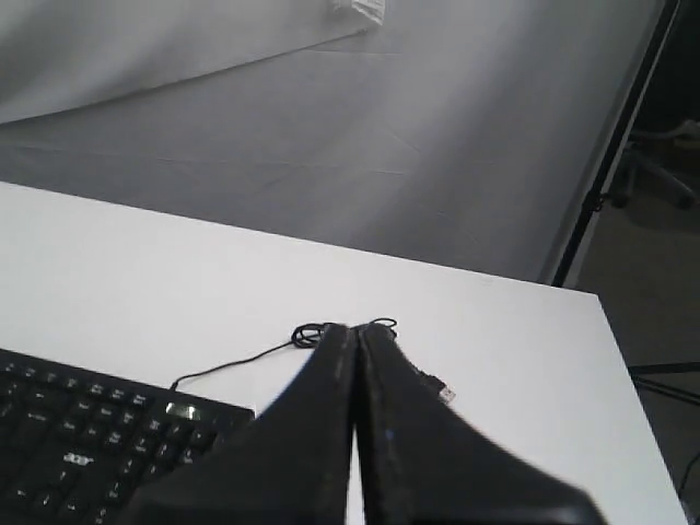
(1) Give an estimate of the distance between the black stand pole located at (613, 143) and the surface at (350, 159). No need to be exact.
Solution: 0.51 meters
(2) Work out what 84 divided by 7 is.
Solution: 84 divided by 7 is 12.
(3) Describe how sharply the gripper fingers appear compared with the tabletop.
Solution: The dark gripper fingers in the foreground look blurry, while the tabletop is clearer.
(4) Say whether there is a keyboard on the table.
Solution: Yes, there is a black keyboard on the table.
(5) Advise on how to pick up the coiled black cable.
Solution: Grip the coiled bundle gently and lift it slowly so that the cord doesn't snag or get tugged.
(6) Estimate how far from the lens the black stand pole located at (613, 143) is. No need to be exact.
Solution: 1.03 meters
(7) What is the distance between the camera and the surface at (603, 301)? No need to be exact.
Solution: 1.78 meters
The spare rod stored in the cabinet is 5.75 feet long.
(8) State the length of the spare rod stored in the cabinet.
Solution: The spare rod is 5.75 feet long.
